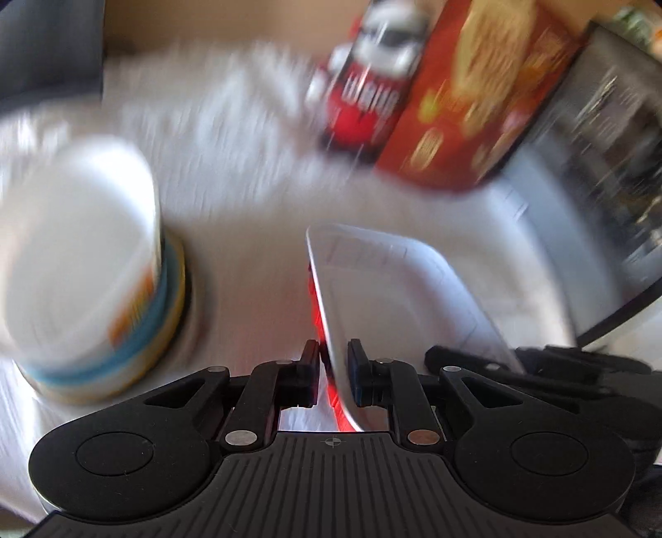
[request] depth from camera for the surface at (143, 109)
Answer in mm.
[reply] Around 315 millimetres
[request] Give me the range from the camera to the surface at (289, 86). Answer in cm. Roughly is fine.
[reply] Around 39 centimetres
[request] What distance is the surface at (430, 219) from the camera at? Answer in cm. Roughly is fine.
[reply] Around 42 centimetres
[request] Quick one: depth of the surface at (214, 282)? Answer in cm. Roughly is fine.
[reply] Around 27 centimetres
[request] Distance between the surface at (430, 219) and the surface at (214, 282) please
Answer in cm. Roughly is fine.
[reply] Around 30 centimetres
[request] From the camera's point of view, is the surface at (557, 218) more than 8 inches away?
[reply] Yes
